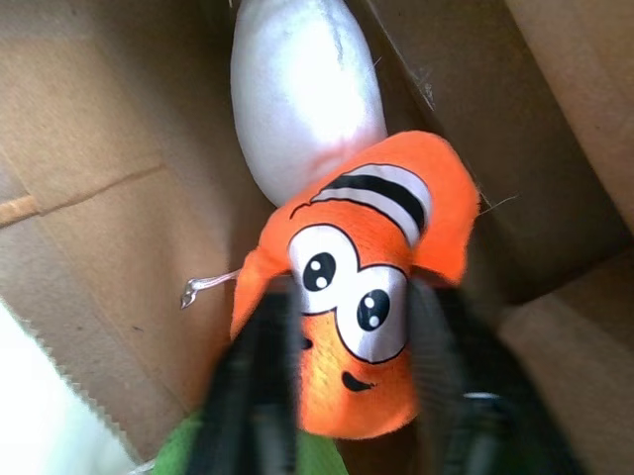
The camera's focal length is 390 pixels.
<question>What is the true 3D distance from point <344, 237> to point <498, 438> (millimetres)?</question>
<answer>The distance is about 53 mm.</answer>
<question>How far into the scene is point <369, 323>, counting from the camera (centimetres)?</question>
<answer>Maybe 9.3 cm.</answer>
